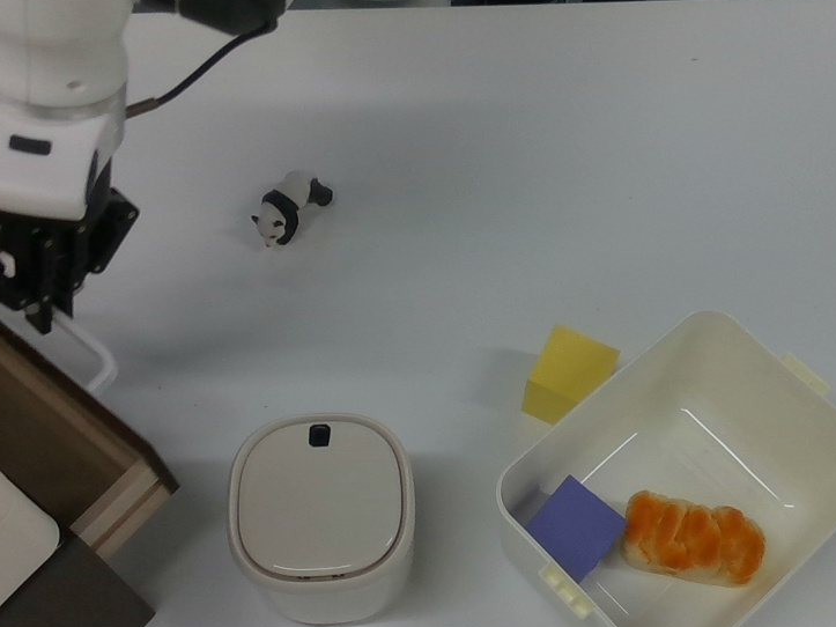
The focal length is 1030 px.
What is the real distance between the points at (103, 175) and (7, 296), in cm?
11.9
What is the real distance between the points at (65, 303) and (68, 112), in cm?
21.3
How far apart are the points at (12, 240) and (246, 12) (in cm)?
20.9
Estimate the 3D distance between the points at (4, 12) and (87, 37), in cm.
4.0
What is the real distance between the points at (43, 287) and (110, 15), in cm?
23.6
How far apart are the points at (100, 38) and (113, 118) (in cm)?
6.0
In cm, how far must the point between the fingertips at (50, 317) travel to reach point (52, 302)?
1.1
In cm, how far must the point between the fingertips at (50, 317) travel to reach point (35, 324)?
2.0
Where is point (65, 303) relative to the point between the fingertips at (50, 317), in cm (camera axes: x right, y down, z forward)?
1.6, -0.9, -1.3
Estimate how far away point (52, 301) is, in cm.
76.1
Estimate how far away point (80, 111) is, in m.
0.573
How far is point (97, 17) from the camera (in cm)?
53.3
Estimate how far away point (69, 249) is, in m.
0.703
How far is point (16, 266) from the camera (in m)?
0.708
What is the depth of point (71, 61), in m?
0.548
